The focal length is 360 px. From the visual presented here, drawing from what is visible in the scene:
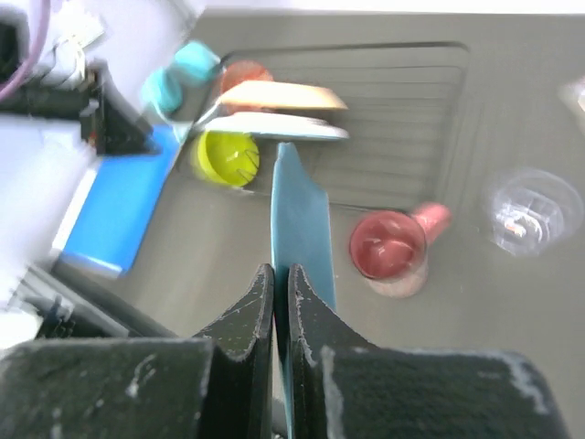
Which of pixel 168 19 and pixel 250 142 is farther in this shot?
pixel 168 19

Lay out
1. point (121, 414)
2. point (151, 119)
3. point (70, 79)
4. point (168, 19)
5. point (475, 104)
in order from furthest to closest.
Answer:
1. point (168, 19)
2. point (151, 119)
3. point (475, 104)
4. point (70, 79)
5. point (121, 414)

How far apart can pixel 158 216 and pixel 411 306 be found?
1.631 feet

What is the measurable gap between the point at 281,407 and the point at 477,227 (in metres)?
0.468

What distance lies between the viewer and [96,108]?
44.1 centimetres

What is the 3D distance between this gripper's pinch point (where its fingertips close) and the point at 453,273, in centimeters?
39.9

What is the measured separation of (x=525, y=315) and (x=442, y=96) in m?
0.346

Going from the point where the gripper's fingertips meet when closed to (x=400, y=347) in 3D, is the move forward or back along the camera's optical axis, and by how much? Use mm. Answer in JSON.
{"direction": "forward", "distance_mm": 319}

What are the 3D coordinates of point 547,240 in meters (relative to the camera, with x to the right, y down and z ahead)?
(0.323, 0.022, 0.449)

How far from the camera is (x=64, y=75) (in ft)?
1.401

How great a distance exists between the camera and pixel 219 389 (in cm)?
3.3

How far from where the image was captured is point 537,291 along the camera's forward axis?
17.17 inches

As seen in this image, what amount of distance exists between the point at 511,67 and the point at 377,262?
14.53 inches

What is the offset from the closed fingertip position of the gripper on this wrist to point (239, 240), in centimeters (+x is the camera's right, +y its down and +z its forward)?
(-8.7, 1.0, 47.0)

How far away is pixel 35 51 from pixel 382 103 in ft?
1.610

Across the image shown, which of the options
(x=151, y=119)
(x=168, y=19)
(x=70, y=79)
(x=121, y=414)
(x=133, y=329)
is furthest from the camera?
(x=168, y=19)

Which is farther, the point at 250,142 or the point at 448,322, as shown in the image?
the point at 250,142

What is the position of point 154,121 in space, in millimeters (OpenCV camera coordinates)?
(-311, -229, 807)

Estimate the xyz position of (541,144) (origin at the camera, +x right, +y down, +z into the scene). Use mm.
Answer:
(346, -108, 491)

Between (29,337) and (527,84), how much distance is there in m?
0.822

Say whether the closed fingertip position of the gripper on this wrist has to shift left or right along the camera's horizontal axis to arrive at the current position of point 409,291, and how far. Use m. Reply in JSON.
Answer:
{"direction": "right", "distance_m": 0.153}

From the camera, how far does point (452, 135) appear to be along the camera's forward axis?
0.543 meters

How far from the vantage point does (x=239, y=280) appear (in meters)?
0.593

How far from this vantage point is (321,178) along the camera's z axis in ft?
1.967

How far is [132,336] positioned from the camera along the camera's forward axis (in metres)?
0.632

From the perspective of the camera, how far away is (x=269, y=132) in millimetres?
485

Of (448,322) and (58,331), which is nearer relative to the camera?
(448,322)
